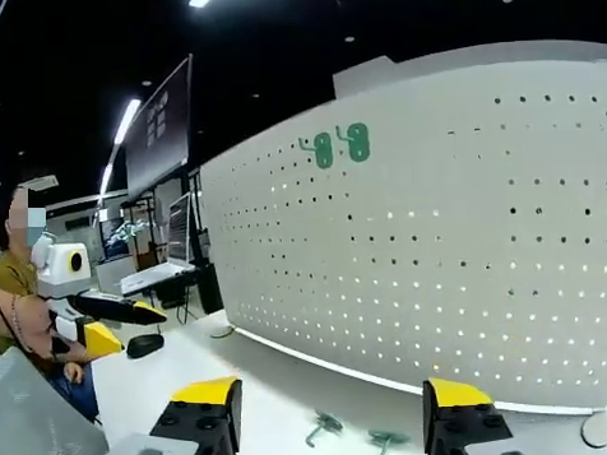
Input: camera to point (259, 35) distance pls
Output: approx. 2131 millimetres
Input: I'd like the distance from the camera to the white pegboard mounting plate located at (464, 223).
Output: approx. 222 millimetres
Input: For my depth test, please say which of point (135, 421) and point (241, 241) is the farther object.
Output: point (241, 241)
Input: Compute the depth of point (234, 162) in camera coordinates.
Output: approx. 461 millimetres
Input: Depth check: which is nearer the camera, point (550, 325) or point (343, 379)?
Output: point (550, 325)
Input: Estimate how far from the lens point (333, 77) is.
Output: approx. 2882 millimetres
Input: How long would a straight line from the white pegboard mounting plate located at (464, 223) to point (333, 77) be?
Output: approx. 3227 millimetres
